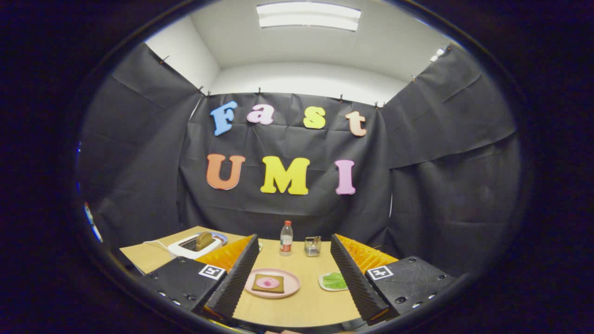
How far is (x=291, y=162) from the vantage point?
1.128 m

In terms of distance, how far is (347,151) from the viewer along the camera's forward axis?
3.830 ft

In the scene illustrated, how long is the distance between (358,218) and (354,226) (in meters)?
0.085

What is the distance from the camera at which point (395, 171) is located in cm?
105.6

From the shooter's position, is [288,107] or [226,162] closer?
[226,162]

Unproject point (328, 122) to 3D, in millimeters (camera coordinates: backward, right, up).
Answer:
(-1205, 231, 473)

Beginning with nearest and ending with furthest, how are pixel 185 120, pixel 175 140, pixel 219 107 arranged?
pixel 175 140
pixel 185 120
pixel 219 107

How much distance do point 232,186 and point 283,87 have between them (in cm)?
127.2

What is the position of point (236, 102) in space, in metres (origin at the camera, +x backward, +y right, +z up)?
(-1.178, -0.609, 0.740)

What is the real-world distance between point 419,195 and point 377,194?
36.3 centimetres

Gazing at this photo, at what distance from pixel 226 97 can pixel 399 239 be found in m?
2.116

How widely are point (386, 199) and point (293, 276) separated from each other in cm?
99.8

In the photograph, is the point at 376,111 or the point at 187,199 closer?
the point at 187,199

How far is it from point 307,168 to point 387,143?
2.477 ft

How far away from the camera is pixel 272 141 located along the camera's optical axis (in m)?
1.138

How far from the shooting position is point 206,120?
1.107 metres

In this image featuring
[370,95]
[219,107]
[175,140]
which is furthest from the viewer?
[370,95]

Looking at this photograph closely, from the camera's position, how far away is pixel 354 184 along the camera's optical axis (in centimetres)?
112.8

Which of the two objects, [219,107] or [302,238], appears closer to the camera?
[302,238]

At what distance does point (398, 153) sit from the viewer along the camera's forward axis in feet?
3.319

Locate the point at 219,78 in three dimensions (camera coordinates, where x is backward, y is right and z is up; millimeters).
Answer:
(-1470, -1173, 1514)

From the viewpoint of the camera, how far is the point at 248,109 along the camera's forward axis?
3.840 ft

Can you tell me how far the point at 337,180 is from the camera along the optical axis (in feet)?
3.708
